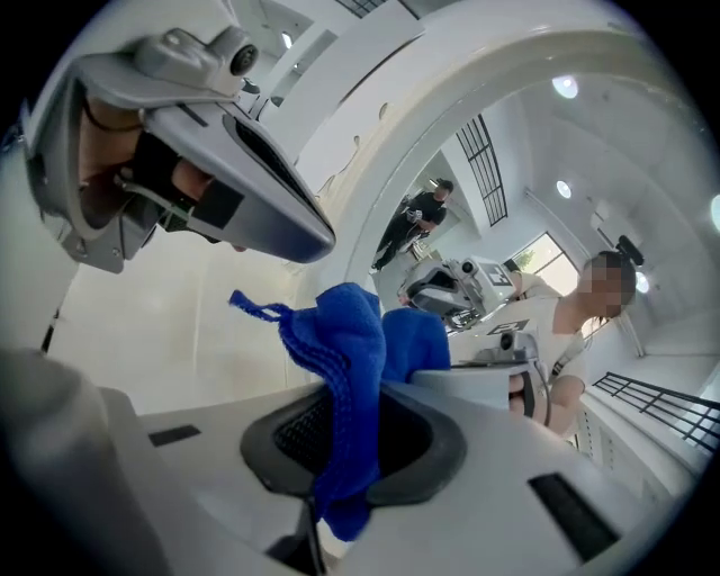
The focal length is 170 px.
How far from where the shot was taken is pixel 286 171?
0.261 ft

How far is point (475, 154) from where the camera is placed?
2902mm

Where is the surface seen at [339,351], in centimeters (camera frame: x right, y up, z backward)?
(-1.1, -3.2, -8.8)

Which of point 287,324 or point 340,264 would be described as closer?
point 287,324

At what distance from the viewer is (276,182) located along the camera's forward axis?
0.061 metres

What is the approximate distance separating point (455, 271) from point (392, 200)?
0.470 ft

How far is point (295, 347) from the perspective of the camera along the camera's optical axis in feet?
0.296

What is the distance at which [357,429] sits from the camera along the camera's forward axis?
7.0cm

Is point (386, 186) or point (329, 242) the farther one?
point (386, 186)

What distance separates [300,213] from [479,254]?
687.1 cm

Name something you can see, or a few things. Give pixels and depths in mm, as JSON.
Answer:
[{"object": "cloth", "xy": [348, 338], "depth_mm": 91}]

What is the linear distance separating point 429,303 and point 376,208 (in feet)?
0.410

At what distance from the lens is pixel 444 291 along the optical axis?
0.647 ft

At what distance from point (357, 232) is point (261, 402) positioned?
17.3cm

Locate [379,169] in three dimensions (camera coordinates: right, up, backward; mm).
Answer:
(22, 132, -160)

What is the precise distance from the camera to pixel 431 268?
21.6 centimetres

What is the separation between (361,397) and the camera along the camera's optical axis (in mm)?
77

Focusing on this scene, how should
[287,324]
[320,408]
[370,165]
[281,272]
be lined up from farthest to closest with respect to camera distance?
[281,272], [370,165], [287,324], [320,408]
